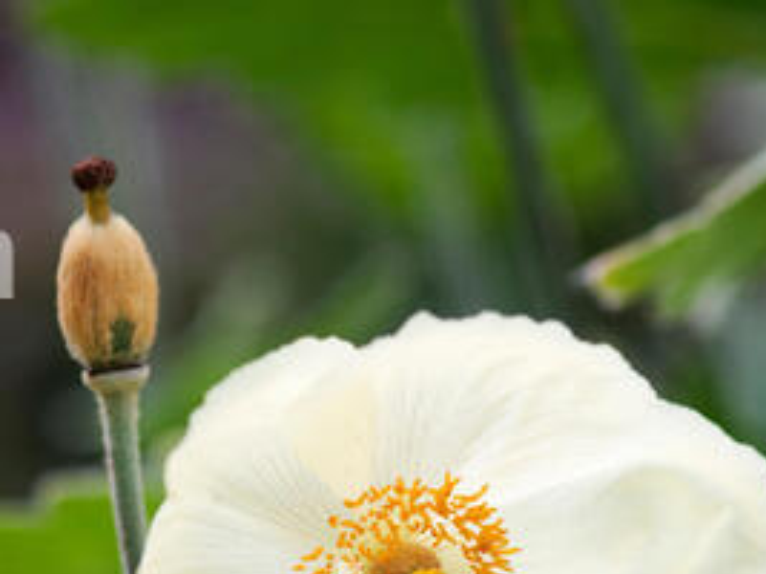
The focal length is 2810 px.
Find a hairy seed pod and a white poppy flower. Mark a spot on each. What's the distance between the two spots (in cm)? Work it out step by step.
Hairy seed pod: pixel (104, 279), depth ≈ 29.7 cm
White poppy flower: pixel (457, 561), depth ≈ 32.1 cm
Gap across the image ≈ 4.7 cm
Depth gap = 32.1 − 29.7 = 2.4 cm
Straight-line distance = √(gap across the image² + depth gap²) = √(4.7² + 2.4²) = 5.3 cm
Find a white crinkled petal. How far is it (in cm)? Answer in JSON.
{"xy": [583, 492], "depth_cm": 31.3}
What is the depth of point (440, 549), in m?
0.32
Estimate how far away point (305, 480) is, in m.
0.32
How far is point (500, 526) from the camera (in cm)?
31.8
